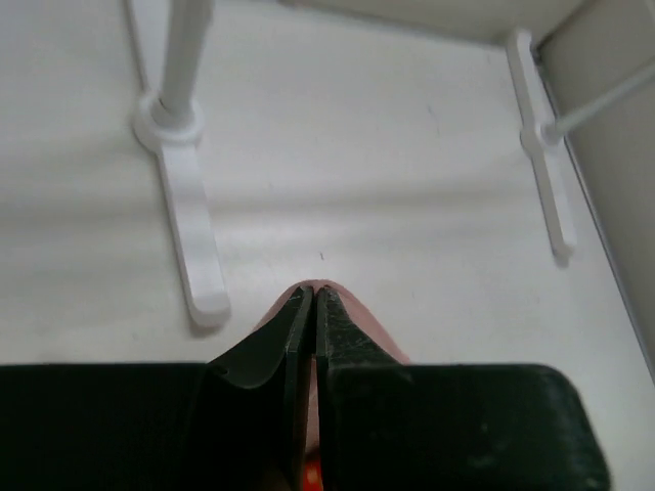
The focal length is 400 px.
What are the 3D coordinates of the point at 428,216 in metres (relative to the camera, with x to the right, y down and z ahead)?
(0.116, -0.041, 0.474)

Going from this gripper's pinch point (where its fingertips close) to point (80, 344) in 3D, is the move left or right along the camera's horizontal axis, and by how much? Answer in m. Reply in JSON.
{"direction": "left", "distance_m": 0.182}

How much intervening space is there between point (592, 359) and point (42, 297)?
616 millimetres

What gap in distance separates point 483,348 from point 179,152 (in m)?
0.38

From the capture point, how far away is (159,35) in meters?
0.37

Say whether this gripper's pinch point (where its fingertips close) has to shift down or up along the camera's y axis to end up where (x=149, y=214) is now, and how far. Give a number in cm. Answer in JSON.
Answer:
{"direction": "up", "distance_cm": 4.8}

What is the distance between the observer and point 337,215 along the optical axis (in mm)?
422

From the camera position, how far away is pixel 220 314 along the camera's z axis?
1.065 ft

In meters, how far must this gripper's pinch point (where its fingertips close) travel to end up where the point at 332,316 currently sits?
0.04

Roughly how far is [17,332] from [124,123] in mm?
192

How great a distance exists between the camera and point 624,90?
1.560ft

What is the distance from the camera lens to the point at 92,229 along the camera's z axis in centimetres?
32.2

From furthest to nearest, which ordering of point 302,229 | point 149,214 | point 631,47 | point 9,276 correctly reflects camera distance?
point 631,47, point 302,229, point 149,214, point 9,276

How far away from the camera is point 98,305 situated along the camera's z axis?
12.17 inches

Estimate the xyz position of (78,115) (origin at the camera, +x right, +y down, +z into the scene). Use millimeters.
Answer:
(-217, -117, 341)

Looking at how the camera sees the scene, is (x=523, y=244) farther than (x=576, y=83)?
No

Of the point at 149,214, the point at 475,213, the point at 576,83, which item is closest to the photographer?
the point at 149,214

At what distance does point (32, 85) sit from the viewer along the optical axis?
0.33 m

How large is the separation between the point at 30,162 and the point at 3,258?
0.08 meters

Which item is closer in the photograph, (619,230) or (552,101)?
(619,230)

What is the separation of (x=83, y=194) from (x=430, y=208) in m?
0.36

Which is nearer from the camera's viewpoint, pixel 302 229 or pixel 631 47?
pixel 302 229

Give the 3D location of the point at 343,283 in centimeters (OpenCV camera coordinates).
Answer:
(1.3, 3.3, 40.3)

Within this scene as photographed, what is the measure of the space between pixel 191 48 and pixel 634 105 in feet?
2.13

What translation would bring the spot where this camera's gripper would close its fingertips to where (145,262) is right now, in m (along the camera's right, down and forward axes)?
(-0.148, -0.007, 0.182)

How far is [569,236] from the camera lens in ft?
1.78

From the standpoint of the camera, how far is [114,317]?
12.26 inches
